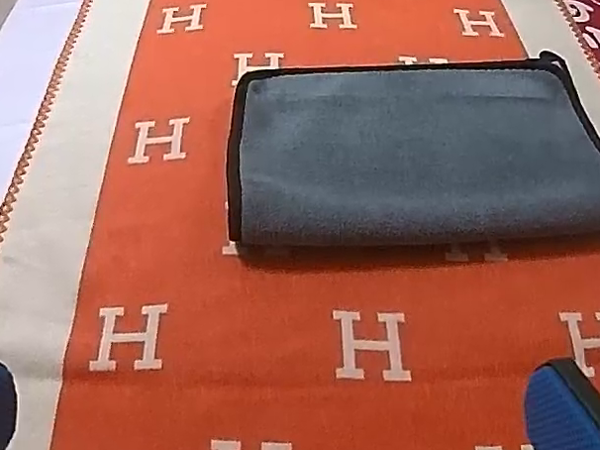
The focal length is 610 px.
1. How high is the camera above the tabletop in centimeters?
Approximately 33.5 centimeters
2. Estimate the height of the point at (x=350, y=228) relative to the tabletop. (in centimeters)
Approximately 2.3 centimeters
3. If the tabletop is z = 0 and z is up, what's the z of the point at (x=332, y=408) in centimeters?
Approximately 0.0 centimeters
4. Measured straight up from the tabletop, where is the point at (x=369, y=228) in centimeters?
Approximately 2.2 centimeters
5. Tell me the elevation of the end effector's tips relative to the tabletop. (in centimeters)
Approximately 21.4 centimeters
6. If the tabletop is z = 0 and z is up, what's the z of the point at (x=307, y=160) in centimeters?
Approximately 1.6 centimeters
